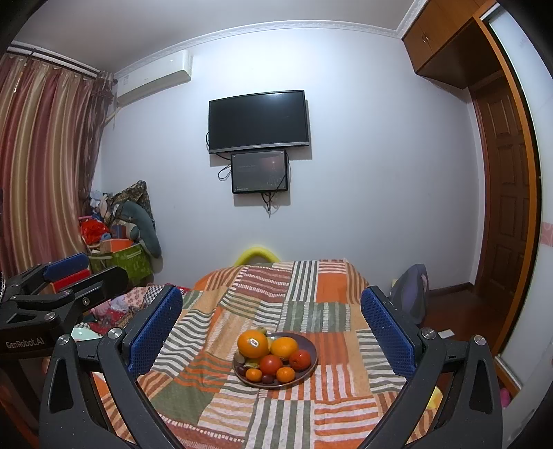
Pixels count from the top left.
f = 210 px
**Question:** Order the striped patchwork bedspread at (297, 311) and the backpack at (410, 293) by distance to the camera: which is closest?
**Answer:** striped patchwork bedspread

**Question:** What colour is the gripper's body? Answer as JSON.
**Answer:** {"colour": "black"}

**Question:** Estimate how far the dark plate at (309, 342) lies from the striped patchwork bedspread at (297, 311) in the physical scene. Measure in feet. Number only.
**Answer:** 0.6

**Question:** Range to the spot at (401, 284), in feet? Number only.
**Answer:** 4.3

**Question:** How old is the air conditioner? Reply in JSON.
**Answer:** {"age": null, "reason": "can't tell from the photo"}

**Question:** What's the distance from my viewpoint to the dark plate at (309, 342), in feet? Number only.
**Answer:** 1.5

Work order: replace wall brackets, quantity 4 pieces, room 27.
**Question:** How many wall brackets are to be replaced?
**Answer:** The work order calls for 4 pieces.

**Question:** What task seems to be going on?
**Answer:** The gripper seems to be reaching toward the round orange and red items on the bed, perhaps to pick one up.

